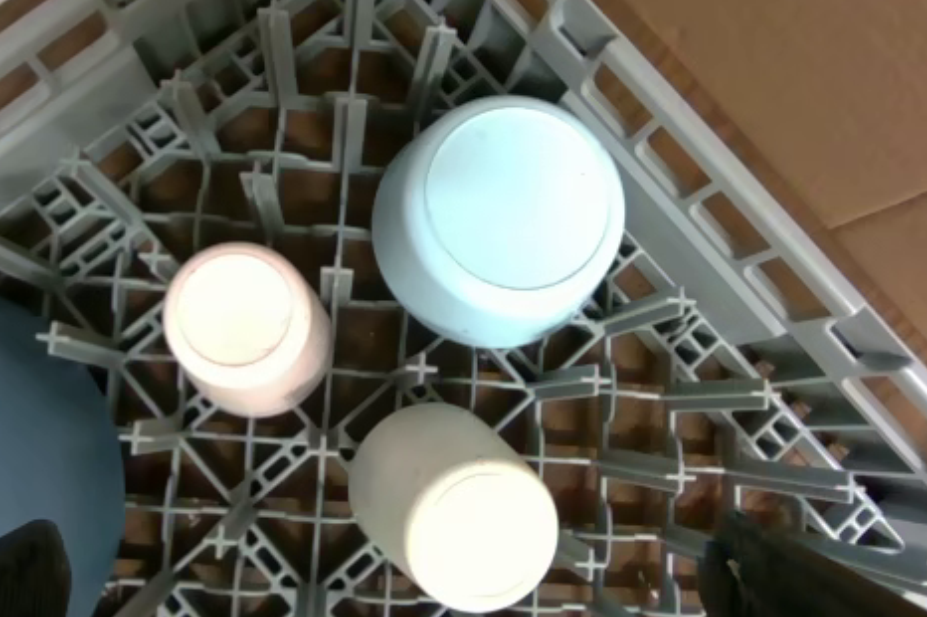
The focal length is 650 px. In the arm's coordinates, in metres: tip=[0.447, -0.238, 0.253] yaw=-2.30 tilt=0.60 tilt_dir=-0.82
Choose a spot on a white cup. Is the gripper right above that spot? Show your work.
White cup: pixel (452, 506)
Where the gripper would land: (346, 485)
Offset right in the picture ~ 0.035 m
Offset up in the picture ~ -0.002 m
Picture right, in the arm's axes = (cos(yaw), sin(yaw)) = (cos(-2.30), sin(-2.30)) = (-0.666, -0.746)
Picture up, in the arm's axes = (-sin(yaw), cos(yaw)) = (0.746, -0.666)
Move = offset right * picture right + offset up * picture up = 0.035 * (-0.666, -0.746) + (-0.002) * (0.746, -0.666) = (-0.025, -0.025) m
Goal = tip + move = (0.447, -0.238) + (-0.025, -0.025) = (0.422, -0.263) m
Distance to move = sqrt((-0.025)**2 + (-0.025)**2) = 0.035 m
Lined up (within 0.02 m)? 0.035 >= 0.02, so no
